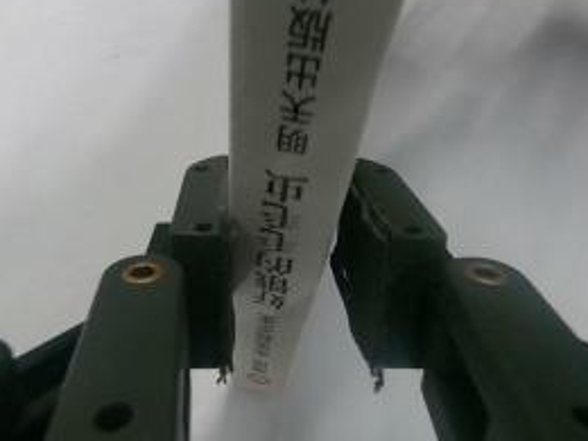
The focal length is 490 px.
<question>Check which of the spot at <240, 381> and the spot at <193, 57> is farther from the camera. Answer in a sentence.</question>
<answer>In this photo, of the spot at <240, 381> and the spot at <193, 57>, the more distant one is the spot at <193, 57>.</answer>
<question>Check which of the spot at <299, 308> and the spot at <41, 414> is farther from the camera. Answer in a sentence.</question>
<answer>In this photo, of the spot at <299, 308> and the spot at <41, 414>, the more distant one is the spot at <299, 308>.</answer>
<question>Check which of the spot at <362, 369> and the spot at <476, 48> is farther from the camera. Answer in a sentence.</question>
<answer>In this photo, of the spot at <362, 369> and the spot at <476, 48>, the more distant one is the spot at <476, 48>.</answer>
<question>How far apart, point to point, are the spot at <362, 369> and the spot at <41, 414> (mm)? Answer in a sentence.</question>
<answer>Measured point to point, the spot at <362, 369> and the spot at <41, 414> are 101 millimeters apart.</answer>
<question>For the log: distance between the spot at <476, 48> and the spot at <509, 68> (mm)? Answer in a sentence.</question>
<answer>The straight-line distance between the spot at <476, 48> and the spot at <509, 68> is 19 millimeters.</answer>
